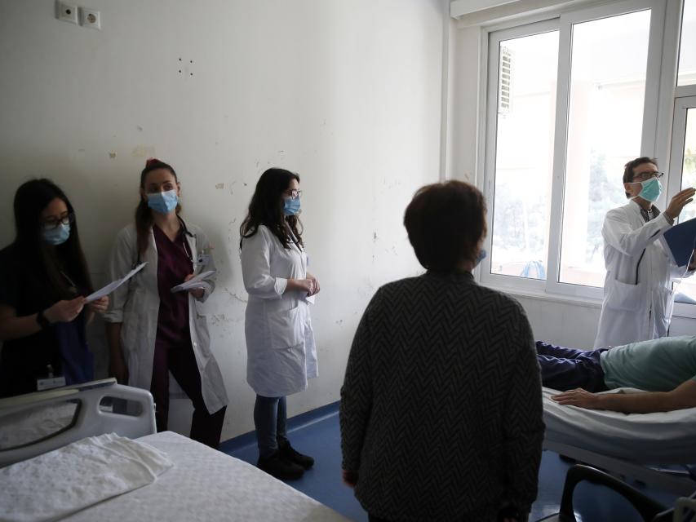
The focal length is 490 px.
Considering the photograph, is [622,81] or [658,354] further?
[622,81]

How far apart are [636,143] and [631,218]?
78 cm

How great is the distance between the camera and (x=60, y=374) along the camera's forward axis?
5.54 ft

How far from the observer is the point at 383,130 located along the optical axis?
3337mm

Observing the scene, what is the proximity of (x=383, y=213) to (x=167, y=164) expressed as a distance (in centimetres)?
161

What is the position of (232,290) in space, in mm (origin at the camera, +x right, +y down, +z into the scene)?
(-602, 156, 2570)

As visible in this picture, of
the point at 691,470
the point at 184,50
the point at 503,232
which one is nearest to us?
the point at 691,470

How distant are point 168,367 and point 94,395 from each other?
0.58 m

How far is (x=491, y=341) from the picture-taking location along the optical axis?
991 millimetres

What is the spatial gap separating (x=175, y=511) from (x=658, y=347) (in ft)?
6.29

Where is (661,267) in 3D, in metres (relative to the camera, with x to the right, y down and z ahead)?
(1.68, 0.04, 2.65)

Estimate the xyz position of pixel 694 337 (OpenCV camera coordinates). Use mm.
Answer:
(1410, 310, 2004)

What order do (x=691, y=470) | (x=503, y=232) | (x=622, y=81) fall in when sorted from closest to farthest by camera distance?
(x=691, y=470) < (x=622, y=81) < (x=503, y=232)

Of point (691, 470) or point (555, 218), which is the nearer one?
point (691, 470)

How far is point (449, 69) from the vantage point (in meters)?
3.73

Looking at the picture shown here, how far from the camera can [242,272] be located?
2394mm

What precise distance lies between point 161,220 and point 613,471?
6.69 feet

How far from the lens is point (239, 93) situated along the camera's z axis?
8.25 ft

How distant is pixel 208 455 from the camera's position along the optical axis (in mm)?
1546

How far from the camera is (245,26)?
2.50 meters

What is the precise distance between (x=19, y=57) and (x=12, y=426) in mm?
1315

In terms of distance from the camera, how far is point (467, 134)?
3814 mm

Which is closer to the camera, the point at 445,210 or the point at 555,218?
the point at 445,210
